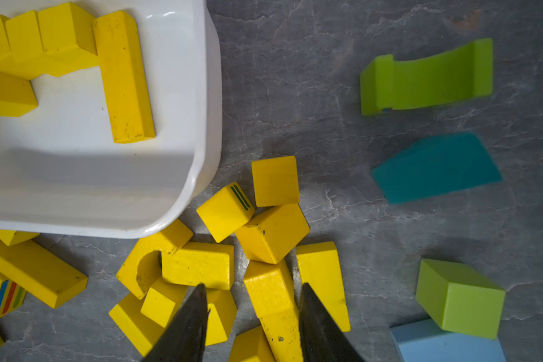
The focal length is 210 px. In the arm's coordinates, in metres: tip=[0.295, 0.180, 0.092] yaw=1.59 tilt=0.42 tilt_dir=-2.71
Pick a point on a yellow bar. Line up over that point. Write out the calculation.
Yellow bar: pixel (273, 288)
Where the gripper would land: (264, 250)
Offset right in the picture ≈ 0.006 m
Offset up in the picture ≈ -0.026 m
Picture right, in the arm's axes = (cos(yaw), sin(yaw)) = (cos(1.59), sin(1.59)) = (-0.019, 1.000)
Picture up, in the arm's axes = (-sin(yaw), cos(yaw)) = (-1.000, -0.019)
Move = offset right · picture right + offset up · picture up = 0.006 · (-0.019, 1.000) + (-0.026) · (-1.000, -0.019) = (0.026, 0.006) m
Target = tip + move = (0.295, 0.180) + (0.026, 0.006) = (0.321, 0.186) m
Distance to move = √(0.026² + 0.006²) = 0.027 m
Lined up before moving (within 0.02 m)? 0.027 ≥ 0.02, so no
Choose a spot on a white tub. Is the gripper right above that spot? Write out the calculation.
White tub: pixel (209, 78)
Where the gripper would land: (264, 250)
Offset right in the picture ≈ -0.025 m
Offset up in the picture ≈ 0.098 m
Picture right, in the arm's axes = (cos(yaw), sin(yaw)) = (cos(1.59), sin(1.59)) = (-0.019, 1.000)
Picture up, in the arm's axes = (-sin(yaw), cos(yaw)) = (-1.000, -0.019)
Move = offset right · picture right + offset up · picture up = -0.025 · (-0.019, 1.000) + 0.098 · (-1.000, -0.019) = (-0.098, -0.027) m
Target = tip + move = (0.295, 0.180) + (-0.098, -0.027) = (0.197, 0.153) m
Distance to move = √((-0.098)² + (-0.027)²) = 0.102 m
Lined up (within 0.02 m)? 0.102 ≥ 0.02, so no
